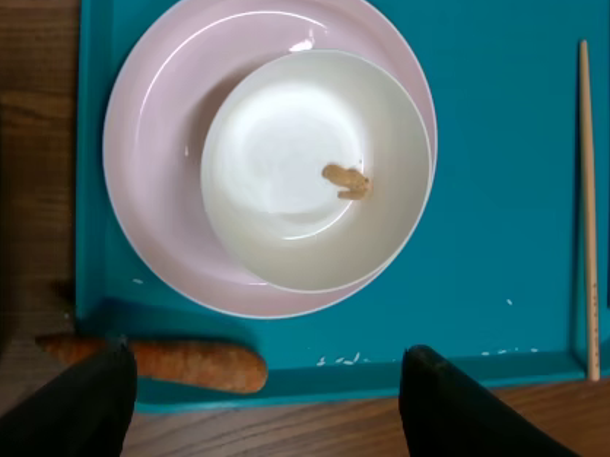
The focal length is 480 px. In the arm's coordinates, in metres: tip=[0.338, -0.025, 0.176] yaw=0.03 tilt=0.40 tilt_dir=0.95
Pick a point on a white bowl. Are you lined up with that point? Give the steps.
White bowl: pixel (318, 111)
Spot straight below the gripper: (189, 214)
Offset right in the image ≈ 0.074 m
Offset up in the image ≈ 0.057 m
Image right, in the arm's axes = (cos(yaw), sin(yaw)) = (cos(0.03), sin(0.03)) = (1.000, 0.030)
Image up, in the arm's axes = (-sin(yaw), cos(yaw)) = (-0.030, 1.000)
Move = offset right × image right + offset up × image up = 0.074 × (1.000, 0.030) + 0.057 × (-0.030, 1.000) = (0.072, 0.059) m
Goal = tip + move = (0.338, -0.025) + (0.072, 0.059) = (0.410, 0.034) m
Distance to move = √(0.072² + 0.059²) = 0.093 m
Lined up (within 0.02 m)? 0.093 ≥ 0.02, so no
